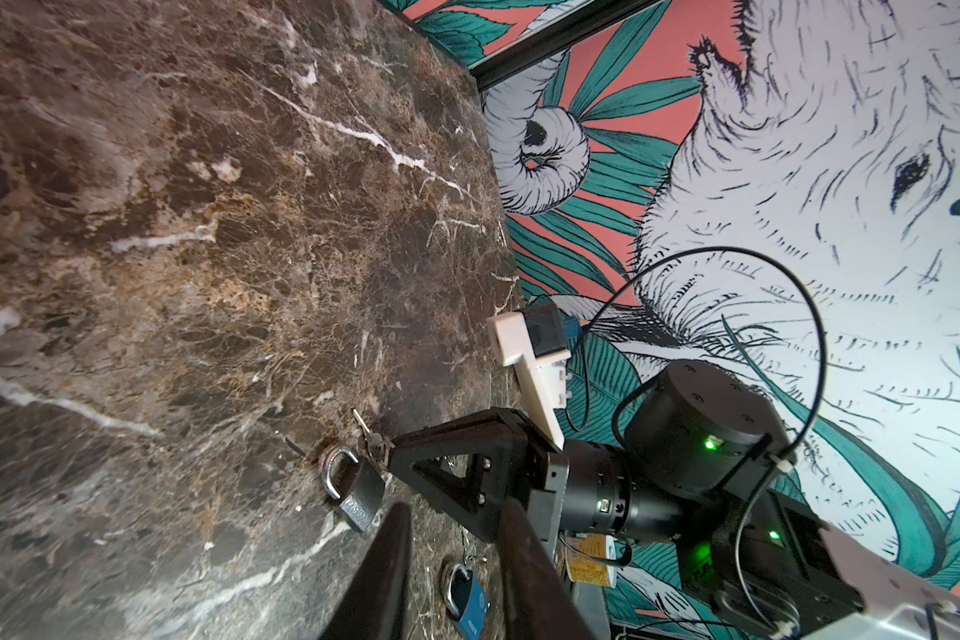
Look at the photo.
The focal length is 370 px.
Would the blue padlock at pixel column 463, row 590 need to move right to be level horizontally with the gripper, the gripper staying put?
Nope.
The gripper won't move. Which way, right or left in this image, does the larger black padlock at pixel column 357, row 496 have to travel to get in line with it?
Right.
